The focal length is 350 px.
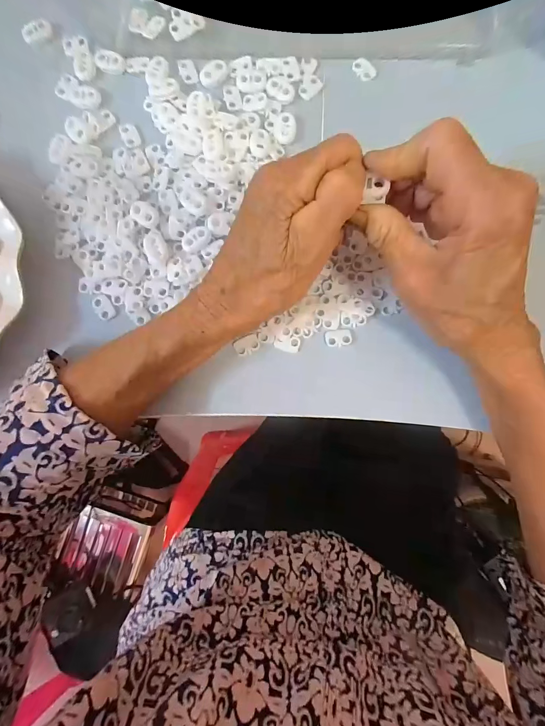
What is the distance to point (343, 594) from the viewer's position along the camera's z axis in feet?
1.013

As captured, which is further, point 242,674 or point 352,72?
point 352,72

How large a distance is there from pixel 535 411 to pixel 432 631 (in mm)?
225

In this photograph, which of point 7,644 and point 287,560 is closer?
point 7,644

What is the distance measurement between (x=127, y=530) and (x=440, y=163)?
0.872m

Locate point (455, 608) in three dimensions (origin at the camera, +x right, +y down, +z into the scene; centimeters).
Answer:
(21.7, 29.1, 41.0)

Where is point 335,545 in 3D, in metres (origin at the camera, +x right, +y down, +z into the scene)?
(0.058, 0.168, 0.319)

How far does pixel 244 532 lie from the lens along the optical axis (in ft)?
1.131

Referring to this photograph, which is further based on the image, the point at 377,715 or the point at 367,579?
the point at 367,579

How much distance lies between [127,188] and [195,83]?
0.096 m

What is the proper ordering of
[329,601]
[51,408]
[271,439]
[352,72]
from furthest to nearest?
1. [271,439]
2. [329,601]
3. [352,72]
4. [51,408]

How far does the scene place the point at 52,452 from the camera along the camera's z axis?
0.198m

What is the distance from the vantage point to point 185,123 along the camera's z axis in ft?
0.821

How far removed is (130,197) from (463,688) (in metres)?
0.434

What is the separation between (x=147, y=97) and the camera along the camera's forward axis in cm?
25.8

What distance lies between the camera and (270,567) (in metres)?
0.315

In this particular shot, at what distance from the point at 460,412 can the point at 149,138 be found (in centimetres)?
30.0

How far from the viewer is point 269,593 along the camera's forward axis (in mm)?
306

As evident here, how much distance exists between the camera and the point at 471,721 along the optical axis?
23.2 centimetres

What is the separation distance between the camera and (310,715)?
19.2 centimetres

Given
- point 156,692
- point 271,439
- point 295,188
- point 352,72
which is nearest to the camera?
point 295,188

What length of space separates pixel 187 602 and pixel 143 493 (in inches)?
30.30

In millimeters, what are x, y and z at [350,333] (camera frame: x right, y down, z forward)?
(55, -21, 246)
